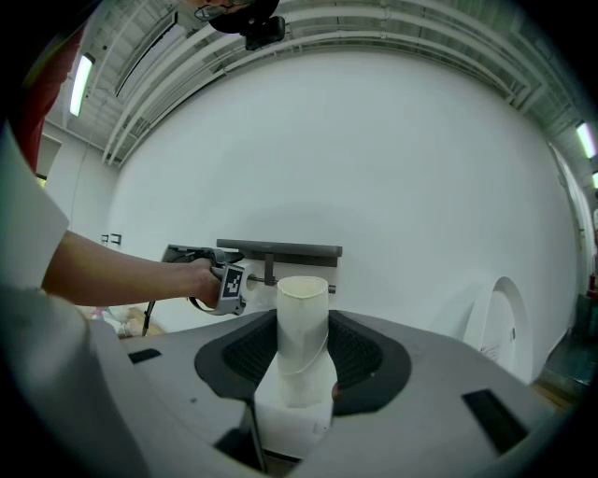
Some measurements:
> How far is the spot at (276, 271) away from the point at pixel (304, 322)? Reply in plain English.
About 290 millimeters, straight-line.
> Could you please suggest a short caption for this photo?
Hand-held gripper before a white wall
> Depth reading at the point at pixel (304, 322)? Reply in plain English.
It's roughly 90 millimeters from the lens.
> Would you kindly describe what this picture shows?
A fisheye view shows a pale cylindrical object between dark gripper pads, with a person's arm holding a device on the left in front of a large white wall.
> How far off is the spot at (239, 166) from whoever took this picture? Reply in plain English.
465 millimeters, roughly.
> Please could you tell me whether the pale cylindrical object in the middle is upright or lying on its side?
Upright
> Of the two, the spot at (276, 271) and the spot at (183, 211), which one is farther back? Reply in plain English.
Looks like the spot at (183, 211).
